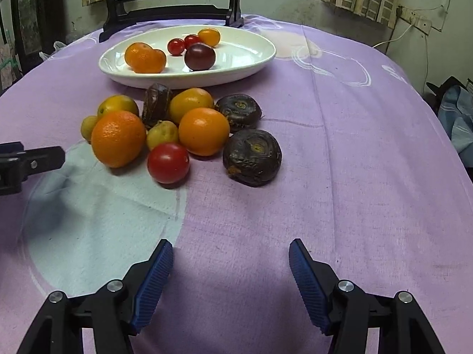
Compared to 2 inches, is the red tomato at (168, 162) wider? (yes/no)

no

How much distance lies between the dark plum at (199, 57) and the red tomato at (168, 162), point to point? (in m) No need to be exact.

0.16 meters

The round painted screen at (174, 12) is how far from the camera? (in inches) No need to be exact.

16 inches

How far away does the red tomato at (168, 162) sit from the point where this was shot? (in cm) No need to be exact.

14 centimeters

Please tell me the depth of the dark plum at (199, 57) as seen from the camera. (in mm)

228 millimeters

